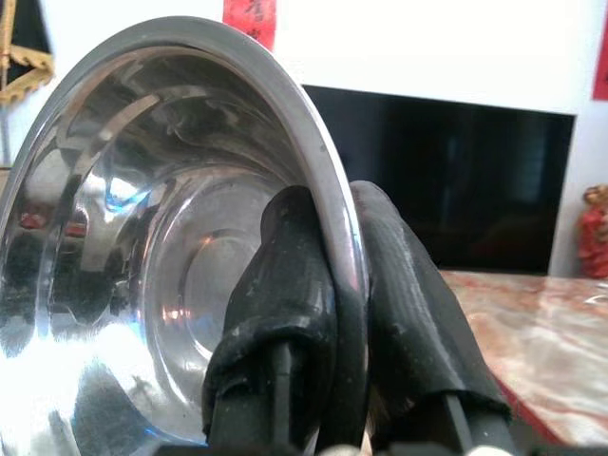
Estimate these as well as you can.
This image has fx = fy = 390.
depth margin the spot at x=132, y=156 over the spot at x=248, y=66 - 6.6 centimetres
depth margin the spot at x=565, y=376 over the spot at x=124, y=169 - 35.4 centimetres
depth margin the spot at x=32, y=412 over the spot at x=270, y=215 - 7.1 centimetres
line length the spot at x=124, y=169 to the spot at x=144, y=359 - 7.2 centimetres
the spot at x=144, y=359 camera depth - 14.5 centimetres
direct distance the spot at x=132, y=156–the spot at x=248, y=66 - 8.4 centimetres
